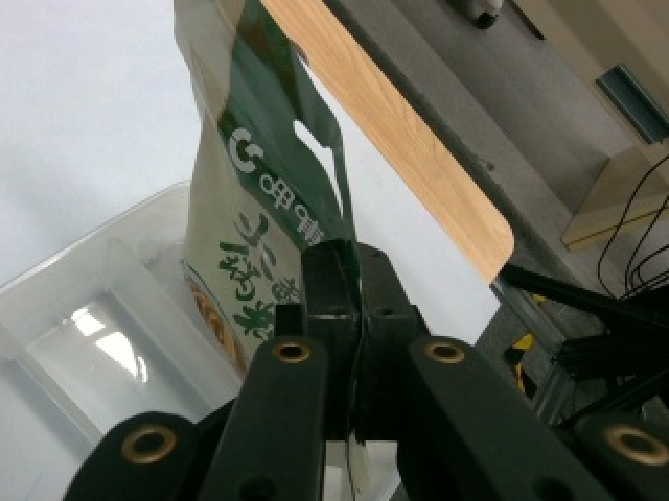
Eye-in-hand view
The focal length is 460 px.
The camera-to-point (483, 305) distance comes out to 34 cm.
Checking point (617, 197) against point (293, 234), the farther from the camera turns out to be point (617, 197).
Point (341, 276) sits 10 cm from the camera.
